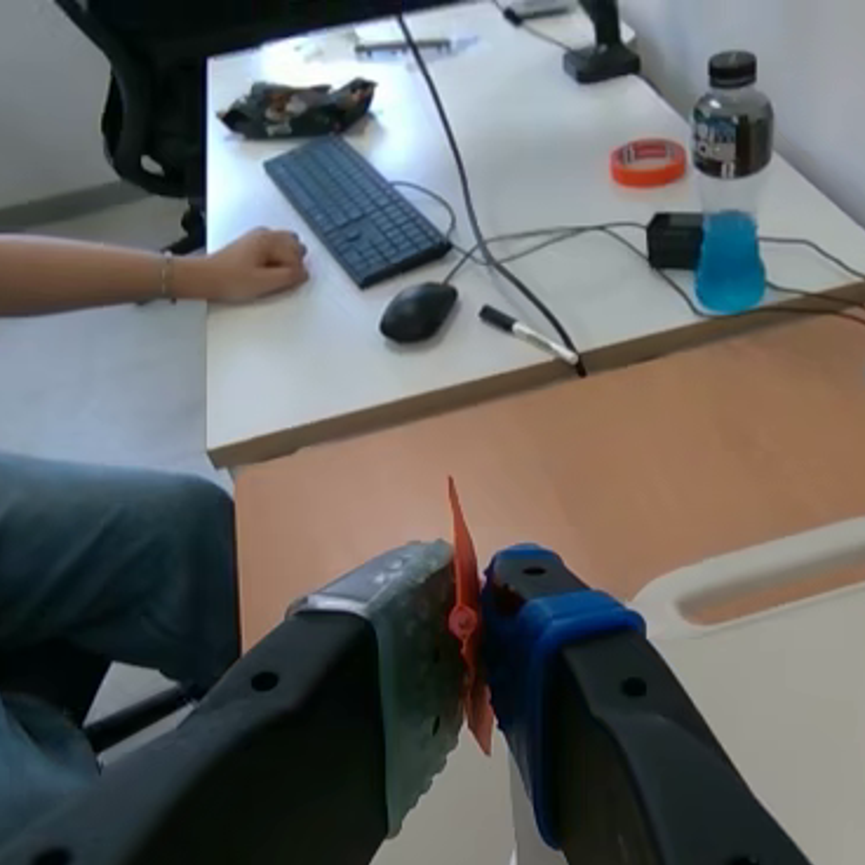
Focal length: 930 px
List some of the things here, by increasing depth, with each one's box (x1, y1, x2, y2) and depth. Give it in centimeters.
1. blue liquid bottle: [691, 52, 773, 313]; 76.7 cm
2. black computer mouse: [378, 282, 458, 343]; 89.8 cm
3. black power adapter: [646, 212, 703, 270]; 91.8 cm
4. black keyboard: [263, 136, 451, 289]; 107.4 cm
5. black crumpled bag: [219, 78, 376, 139]; 130.3 cm
6. black office chair: [56, 0, 207, 254]; 209.0 cm

